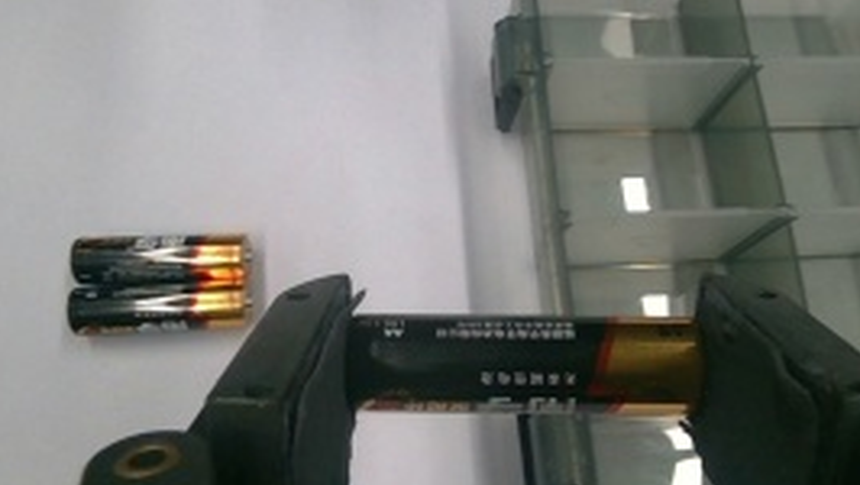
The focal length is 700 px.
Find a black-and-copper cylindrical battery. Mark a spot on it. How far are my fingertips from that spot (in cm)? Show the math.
Where the fingertips would meet: pixel (516, 335), depth ≈ 11.2 cm
Black-and-copper cylindrical battery: pixel (473, 363), depth ≈ 8.3 cm
Ahead = object depth - fingertip depth = 8.3 - 11.2 = -2.9 cm
Right of the fingertips ≈ -0.7 cm
Down from the fingertips ≈ 0.1 cm
Distance = sqrt(ahead^2 + right^2 + down^2) = sqrt((-2.9)^2 + (-0.7)^2 + 0.1^2) = 3.0 cm
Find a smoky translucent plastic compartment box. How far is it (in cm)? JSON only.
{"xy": [745, 72], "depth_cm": 20.8}
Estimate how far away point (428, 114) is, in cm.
23.7
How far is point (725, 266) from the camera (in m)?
0.23
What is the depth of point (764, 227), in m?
0.20
